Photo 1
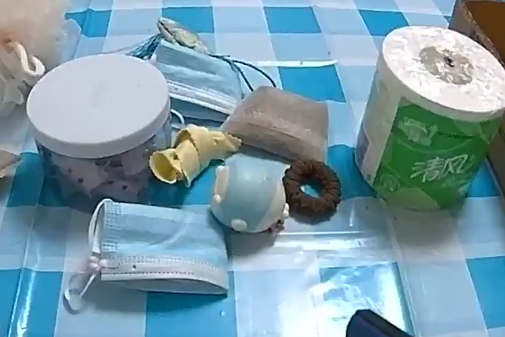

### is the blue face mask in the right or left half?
Left

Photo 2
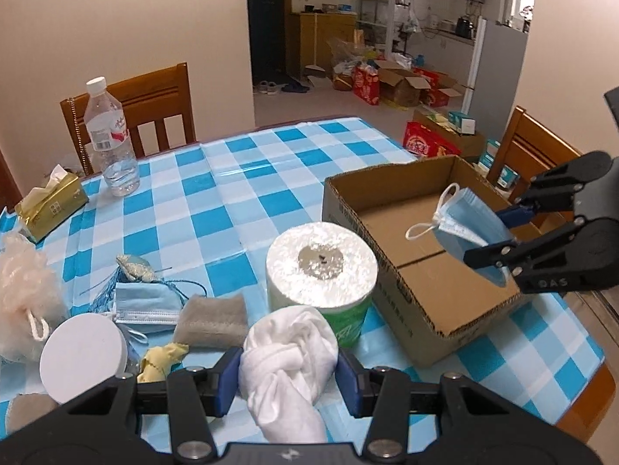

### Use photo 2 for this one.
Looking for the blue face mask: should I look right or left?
Right

